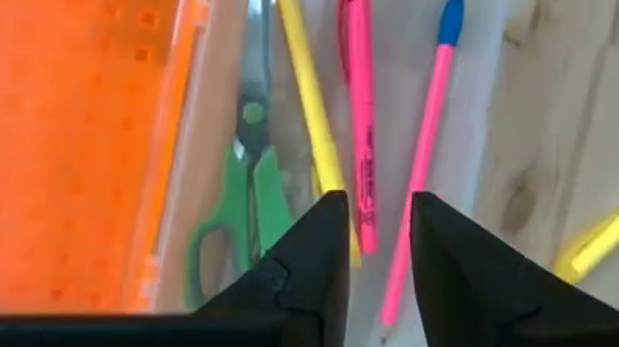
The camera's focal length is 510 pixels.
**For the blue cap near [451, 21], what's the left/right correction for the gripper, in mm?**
right 45 millimetres

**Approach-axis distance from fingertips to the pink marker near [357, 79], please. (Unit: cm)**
14.4 centimetres

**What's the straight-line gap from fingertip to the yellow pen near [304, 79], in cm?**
14.2 centimetres

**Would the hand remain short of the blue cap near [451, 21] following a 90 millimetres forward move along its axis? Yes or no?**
yes

